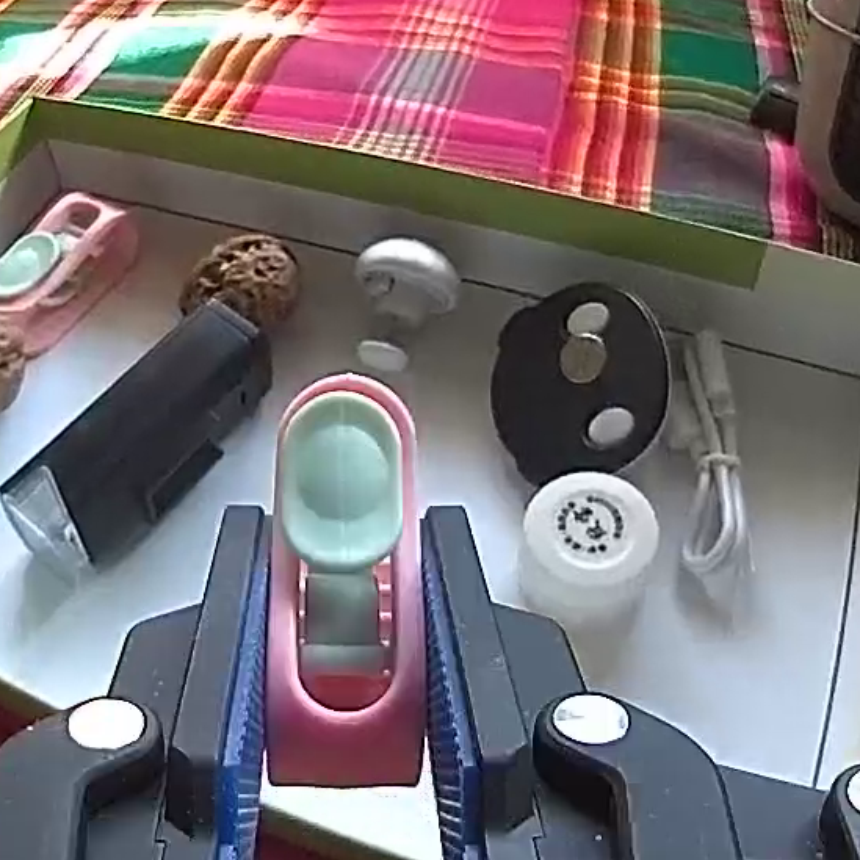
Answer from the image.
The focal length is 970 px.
Accounting for perspective, the smaller of the black flashlight-like block at (152, 434) and the pink clip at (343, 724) is the pink clip.
The move from the black flashlight-like block at (152, 434) to the pink clip at (343, 724) in camera left/right, up/down and forward/back is 3.8 centimetres right, 1.8 centimetres down and 9.6 centimetres back.
